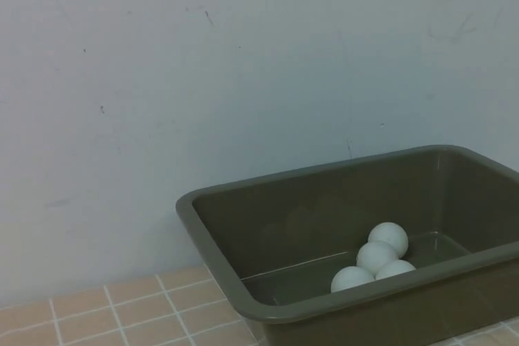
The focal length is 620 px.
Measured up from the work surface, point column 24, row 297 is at 0 cm.
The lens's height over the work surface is 31 cm.
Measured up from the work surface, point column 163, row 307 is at 0 cm.
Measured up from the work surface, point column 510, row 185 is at 8 cm.
